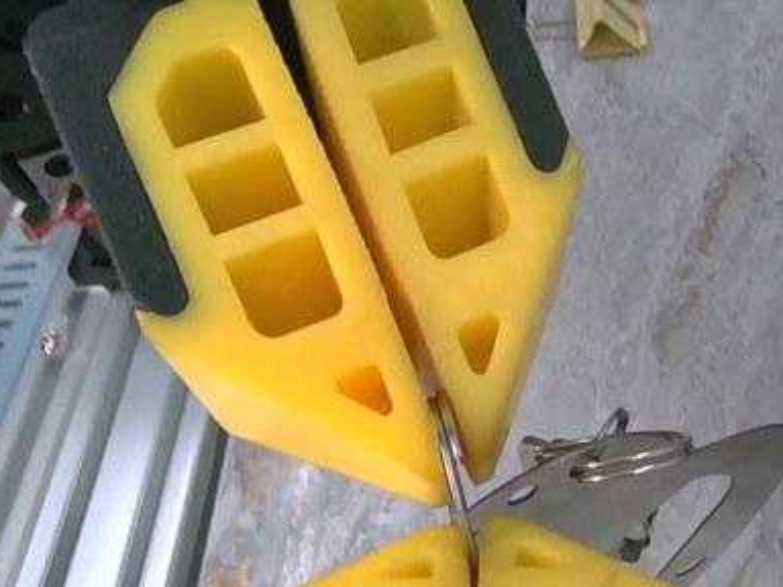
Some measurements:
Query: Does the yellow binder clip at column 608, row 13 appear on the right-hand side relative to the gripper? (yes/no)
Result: yes
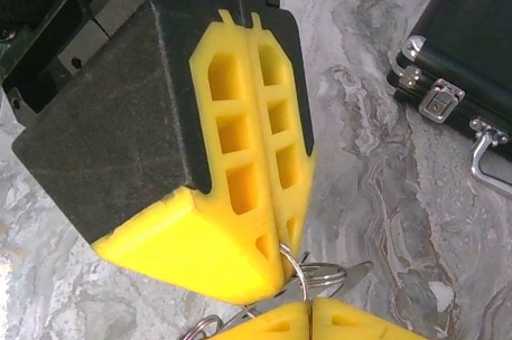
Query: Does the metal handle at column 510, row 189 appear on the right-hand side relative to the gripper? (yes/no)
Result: yes
